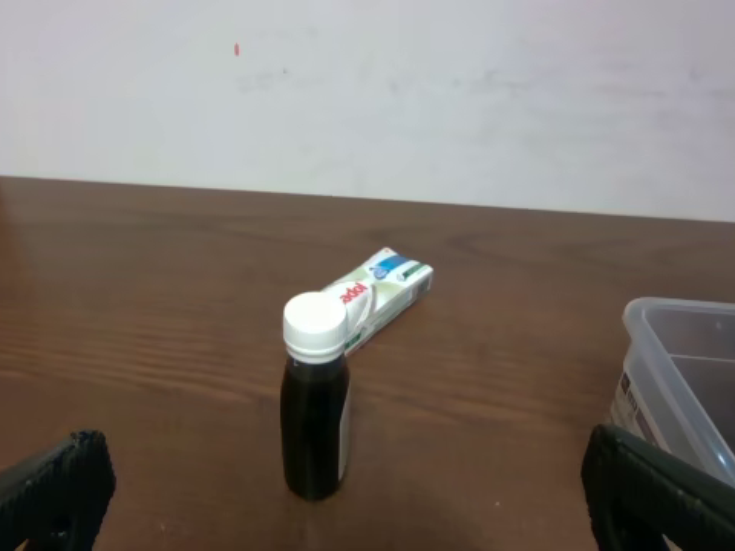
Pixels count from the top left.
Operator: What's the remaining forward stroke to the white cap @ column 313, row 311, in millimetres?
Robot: approx. 130 millimeters
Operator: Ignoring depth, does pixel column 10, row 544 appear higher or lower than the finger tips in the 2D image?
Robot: lower
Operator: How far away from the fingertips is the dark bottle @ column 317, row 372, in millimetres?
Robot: approx. 139 millimeters
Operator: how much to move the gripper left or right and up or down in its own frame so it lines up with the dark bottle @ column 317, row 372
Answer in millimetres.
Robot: left 8 millimeters, down 71 millimeters
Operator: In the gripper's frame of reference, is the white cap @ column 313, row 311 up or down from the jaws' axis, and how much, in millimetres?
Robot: down 44 millimeters
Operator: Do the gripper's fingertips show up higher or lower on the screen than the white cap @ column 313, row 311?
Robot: lower
